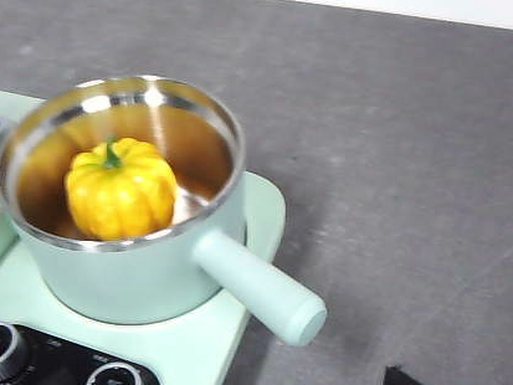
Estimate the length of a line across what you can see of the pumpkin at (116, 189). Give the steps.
Actual span ≈ 7.8 cm
Edge pixels: (66, 196), (177, 181)
Apparent span = √((177 - 66)² + (196 - 181)²) = 112 px
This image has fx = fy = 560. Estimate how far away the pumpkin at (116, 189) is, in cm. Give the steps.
Distance from the camera = focal length · actual span / apparent span = 560 · 7.8 / 112 = 39.0 cm
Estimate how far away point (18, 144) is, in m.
0.37
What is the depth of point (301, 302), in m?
0.30
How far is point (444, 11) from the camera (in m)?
0.69
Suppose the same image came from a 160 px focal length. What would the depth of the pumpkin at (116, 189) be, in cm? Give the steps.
Distance from the camera = focal length · actual span / apparent span = 160 · 7.8 / 112 = 11.1 cm
